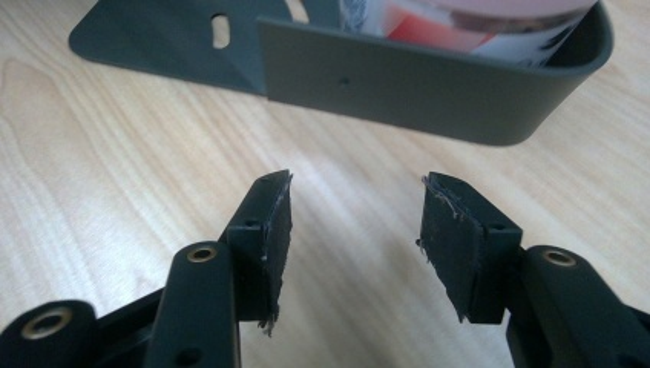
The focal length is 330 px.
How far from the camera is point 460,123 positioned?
13.2 centimetres

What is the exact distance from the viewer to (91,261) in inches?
4.41

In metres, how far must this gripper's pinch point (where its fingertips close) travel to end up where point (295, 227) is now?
0.023

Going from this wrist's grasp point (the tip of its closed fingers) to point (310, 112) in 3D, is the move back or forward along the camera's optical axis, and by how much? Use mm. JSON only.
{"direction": "forward", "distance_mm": 32}

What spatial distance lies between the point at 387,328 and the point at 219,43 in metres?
0.145

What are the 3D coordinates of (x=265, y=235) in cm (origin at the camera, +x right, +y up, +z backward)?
(-1.1, -1.0, -6.4)

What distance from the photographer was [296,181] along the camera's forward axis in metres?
0.129

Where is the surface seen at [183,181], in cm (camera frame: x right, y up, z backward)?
(-5.4, 0.1, -12.7)

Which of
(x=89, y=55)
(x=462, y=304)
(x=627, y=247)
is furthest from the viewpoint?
(x=89, y=55)

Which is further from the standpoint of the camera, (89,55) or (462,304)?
(89,55)

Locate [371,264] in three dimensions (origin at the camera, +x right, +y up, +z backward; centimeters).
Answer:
(1.6, -2.8, -11.6)

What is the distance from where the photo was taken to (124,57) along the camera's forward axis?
15.3cm

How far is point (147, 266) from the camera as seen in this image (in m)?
0.112

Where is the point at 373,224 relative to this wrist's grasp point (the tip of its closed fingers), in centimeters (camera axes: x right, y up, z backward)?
(0.9, -0.8, -1.0)

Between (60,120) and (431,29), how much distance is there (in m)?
0.149

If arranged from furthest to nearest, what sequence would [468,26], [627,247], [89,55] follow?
[89,55]
[627,247]
[468,26]

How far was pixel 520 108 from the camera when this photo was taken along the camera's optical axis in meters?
0.120

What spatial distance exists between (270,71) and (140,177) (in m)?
0.065

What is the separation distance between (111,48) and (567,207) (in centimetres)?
21.0

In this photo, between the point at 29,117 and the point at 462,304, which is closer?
the point at 462,304

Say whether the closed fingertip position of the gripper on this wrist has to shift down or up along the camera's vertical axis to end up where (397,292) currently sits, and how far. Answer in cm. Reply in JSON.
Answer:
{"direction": "down", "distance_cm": 3.0}

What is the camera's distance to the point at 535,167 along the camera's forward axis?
5.38 inches

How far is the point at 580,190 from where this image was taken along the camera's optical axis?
132 millimetres

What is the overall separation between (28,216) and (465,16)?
162mm

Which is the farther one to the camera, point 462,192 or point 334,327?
point 334,327

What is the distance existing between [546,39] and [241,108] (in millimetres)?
115

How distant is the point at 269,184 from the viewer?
0.086 metres
